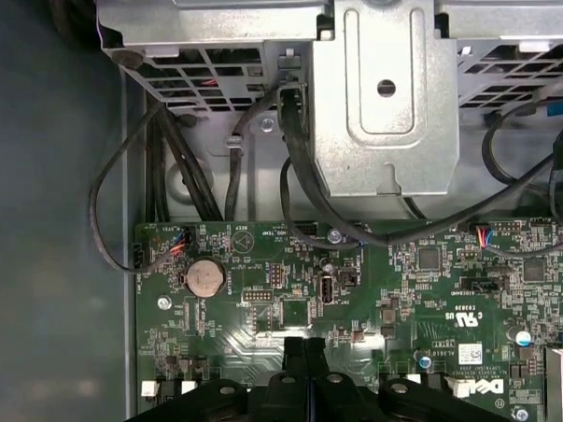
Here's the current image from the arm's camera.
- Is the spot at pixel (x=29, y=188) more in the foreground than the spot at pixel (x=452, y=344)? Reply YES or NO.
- YES
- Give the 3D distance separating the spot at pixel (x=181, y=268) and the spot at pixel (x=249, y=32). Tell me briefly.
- Estimated: 0.129 metres.
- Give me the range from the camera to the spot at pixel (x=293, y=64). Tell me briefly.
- It's 0.143 metres away.
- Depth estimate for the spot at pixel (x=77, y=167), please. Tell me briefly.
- Maybe 0.155 metres.
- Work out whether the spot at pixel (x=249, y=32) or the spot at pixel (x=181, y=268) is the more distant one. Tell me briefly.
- the spot at pixel (x=181, y=268)
